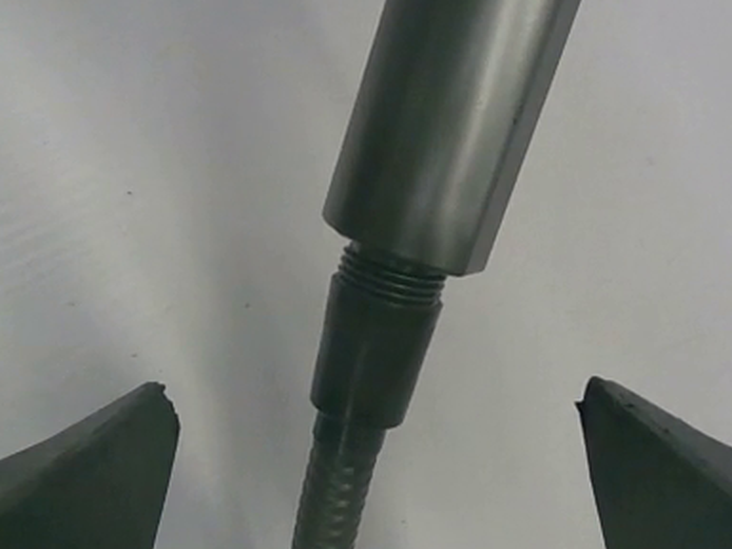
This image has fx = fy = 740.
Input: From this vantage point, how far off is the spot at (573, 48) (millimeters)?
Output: Close to 314 mm.
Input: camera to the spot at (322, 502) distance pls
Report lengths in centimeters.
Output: Maybe 14.9 cm.
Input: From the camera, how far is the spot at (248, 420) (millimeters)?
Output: The spot at (248, 420) sits about 232 mm away.
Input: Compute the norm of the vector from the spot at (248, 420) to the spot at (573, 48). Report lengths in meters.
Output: roughly 0.205 m
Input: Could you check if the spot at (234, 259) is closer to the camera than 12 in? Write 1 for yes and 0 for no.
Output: 1
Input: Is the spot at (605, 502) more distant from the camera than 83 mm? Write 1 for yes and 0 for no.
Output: 1
